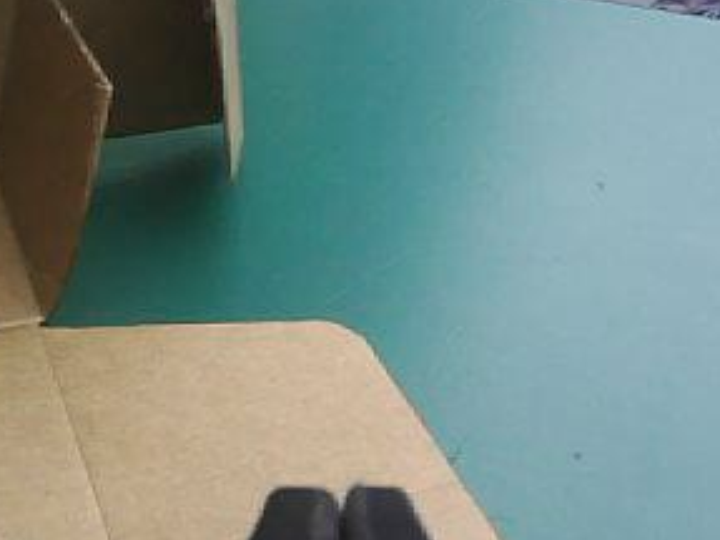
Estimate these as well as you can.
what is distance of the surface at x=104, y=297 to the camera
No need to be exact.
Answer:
415mm
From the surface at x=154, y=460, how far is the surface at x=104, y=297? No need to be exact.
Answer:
87mm
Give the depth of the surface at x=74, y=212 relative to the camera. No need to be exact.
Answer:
377mm
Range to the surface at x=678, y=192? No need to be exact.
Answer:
510mm
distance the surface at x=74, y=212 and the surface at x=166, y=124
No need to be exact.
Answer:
136mm
